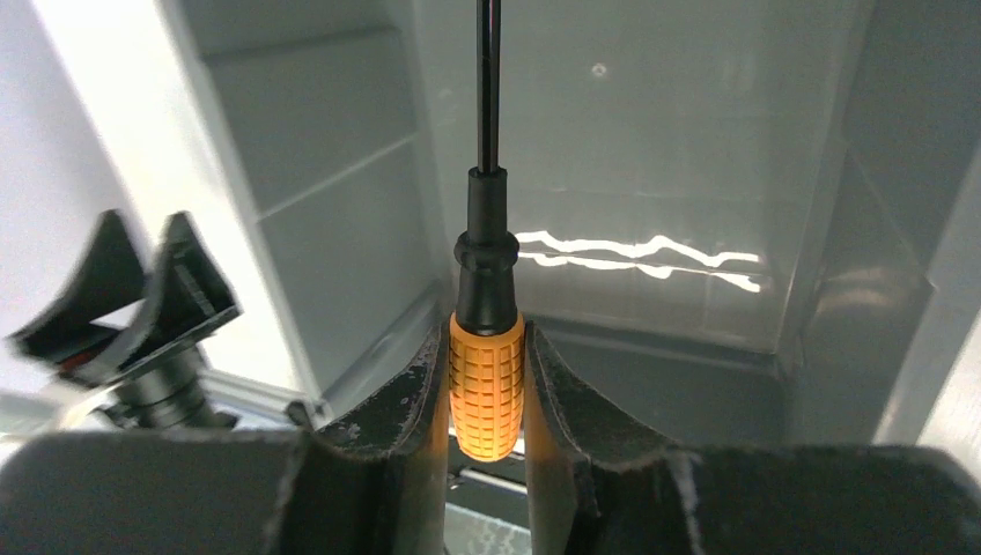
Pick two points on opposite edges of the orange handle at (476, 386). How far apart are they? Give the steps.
Real size ≈ 1.4 cm
Opposite edges: (451, 386), (522, 388)
Size in pixels = √((522 - 451)² + (388 - 386)²) = 71 px
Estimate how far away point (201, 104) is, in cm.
21.3
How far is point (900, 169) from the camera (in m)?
0.176
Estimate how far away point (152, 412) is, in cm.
38.1
